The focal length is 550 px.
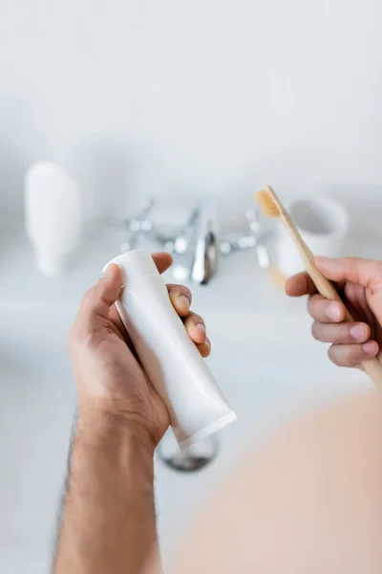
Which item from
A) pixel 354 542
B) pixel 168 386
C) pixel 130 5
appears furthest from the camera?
pixel 130 5

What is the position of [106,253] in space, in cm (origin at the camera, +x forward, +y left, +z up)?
(73, 11, 4)

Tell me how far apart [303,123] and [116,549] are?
1.65ft

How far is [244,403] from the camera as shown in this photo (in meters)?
0.73

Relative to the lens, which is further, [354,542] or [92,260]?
[92,260]

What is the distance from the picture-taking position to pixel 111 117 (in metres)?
0.65

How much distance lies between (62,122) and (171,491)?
0.46 meters

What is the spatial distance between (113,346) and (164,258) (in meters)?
0.11

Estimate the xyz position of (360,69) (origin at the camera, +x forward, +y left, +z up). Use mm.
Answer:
(604, -187, 240)

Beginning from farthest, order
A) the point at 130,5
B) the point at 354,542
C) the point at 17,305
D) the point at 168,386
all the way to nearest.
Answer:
the point at 17,305, the point at 130,5, the point at 168,386, the point at 354,542

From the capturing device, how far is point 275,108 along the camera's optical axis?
0.63 metres

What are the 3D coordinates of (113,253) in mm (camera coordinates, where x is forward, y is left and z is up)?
(731, 104, 44)

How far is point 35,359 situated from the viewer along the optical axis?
2.43 feet

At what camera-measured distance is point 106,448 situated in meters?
0.40

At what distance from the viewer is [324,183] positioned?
70 centimetres

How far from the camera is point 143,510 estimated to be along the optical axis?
1.23 feet

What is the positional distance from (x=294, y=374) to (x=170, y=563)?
49 centimetres

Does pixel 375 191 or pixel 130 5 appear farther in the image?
pixel 375 191

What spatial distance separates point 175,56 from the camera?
60 cm

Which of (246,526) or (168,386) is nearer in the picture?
(246,526)

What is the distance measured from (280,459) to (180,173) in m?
0.48

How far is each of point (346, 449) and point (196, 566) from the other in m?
0.10

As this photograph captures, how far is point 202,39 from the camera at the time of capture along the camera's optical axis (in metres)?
0.58
